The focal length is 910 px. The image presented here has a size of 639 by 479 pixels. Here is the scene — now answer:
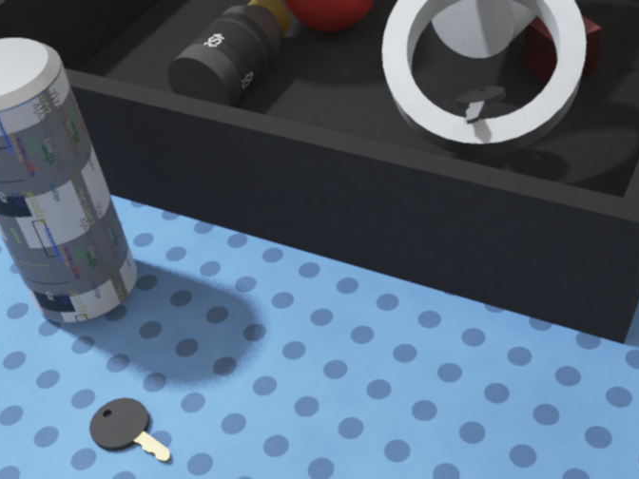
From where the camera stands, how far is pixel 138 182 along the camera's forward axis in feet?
1.645

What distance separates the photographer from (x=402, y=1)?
463 mm

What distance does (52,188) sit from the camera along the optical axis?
15.52 inches

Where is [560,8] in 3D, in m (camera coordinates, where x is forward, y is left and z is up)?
(0.445, -0.119, 0.114)

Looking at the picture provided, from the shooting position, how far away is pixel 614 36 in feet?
1.891

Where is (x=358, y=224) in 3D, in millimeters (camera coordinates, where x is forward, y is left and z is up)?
(437, -19, 7)

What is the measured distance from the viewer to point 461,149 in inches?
18.00

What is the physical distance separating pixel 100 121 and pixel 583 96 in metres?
0.278

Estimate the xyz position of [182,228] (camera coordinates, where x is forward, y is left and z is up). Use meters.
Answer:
(0.496, 0.074, 0.006)

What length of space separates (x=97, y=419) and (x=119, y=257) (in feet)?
0.263

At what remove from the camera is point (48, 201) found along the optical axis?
0.397 metres

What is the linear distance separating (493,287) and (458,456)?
85mm

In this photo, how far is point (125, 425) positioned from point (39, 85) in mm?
150

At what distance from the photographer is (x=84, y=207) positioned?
0.411 meters

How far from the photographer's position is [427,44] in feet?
1.948

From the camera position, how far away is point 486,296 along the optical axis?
429mm

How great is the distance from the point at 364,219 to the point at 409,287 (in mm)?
42
